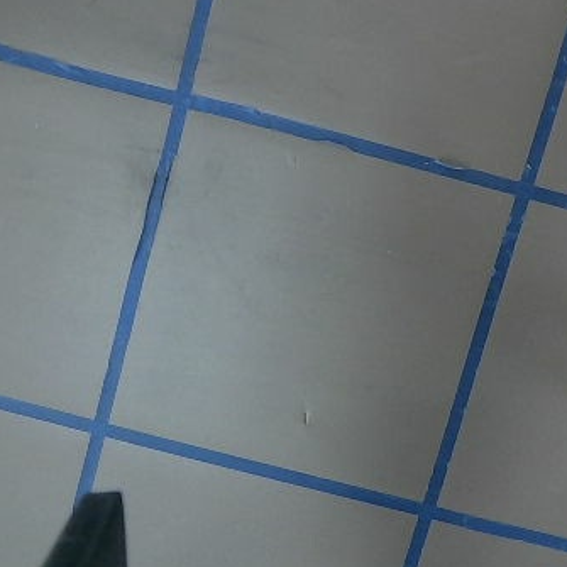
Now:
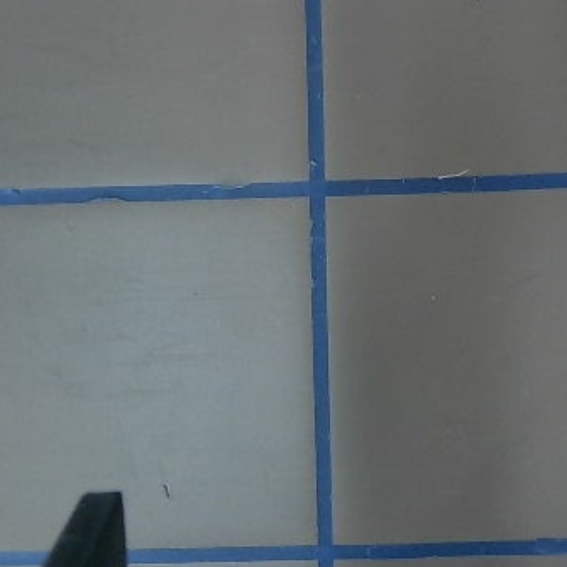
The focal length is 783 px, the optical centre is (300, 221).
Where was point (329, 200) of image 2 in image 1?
[531, 203]
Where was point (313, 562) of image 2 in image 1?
[414, 517]
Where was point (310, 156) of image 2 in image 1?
[528, 160]
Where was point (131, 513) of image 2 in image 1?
[268, 430]
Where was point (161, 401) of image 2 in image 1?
[325, 338]
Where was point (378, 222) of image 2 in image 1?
out of view
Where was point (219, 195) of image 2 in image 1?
[436, 170]
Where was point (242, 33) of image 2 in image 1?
[505, 32]
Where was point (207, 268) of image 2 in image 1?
[405, 231]
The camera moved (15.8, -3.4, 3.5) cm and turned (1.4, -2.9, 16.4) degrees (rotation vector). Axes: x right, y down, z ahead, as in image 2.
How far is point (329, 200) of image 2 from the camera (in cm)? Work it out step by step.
Same point in image 1: (531, 203)
Lens distortion: small
Corrected for the turn = (531, 203) rotated by (-1.4, 2.9, -16.4) degrees = (562, 151)
Shift in x = 562 - 329 = 233 px
Pixels from centre = 562 - 300 = 262 px
Depth = (focal length · move right - pixels from centre · move ahead) / shift = (783 · 15.8 - 262 · 3.5) / 233 = (12371.4 - 917) / 233 = 11454.4 / 233 = 49.2 cm
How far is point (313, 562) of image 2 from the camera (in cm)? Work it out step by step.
Same point in image 1: (414, 517)
Lens distortion: small
Corrected for the turn = (414, 517) rotated by (-1.4, 2.9, -16.4) degrees = (539, 491)
Shift in x = 539 - 313 = 226 px
Pixels from centre = 539 - 300 = 239 px
Depth = (focal length · move right - pixels from centre · move ahead) / shift = (783 · 15.8 - 239 · 3.5) / 226 = (12371.4 - 836.5) / 226 = 11534.9 / 226 = 51.0 cm
